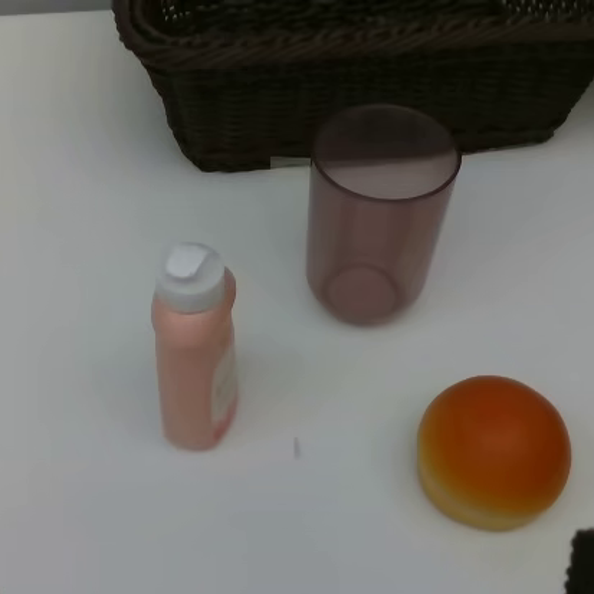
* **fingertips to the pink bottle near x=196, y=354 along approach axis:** 22.1 centimeters.
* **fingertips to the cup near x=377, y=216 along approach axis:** 27.6 centimeters.
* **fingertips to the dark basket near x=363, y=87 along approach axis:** 39.9 centimeters.
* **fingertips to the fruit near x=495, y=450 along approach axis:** 22.0 centimeters.
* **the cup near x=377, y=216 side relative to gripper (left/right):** Right.
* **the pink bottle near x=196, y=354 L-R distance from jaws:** Left: 2.6 centimeters.
